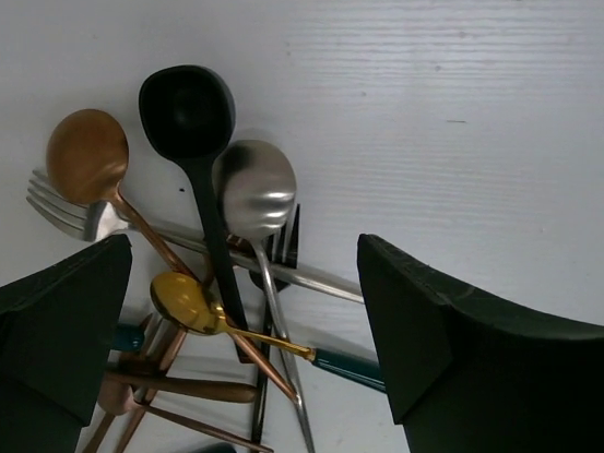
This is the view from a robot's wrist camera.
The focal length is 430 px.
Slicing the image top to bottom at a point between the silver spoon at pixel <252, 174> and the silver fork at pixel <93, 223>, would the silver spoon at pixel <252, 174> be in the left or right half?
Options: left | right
right
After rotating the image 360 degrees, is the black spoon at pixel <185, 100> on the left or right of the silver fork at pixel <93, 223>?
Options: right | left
right
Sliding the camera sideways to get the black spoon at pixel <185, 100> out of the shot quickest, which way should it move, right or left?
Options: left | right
right
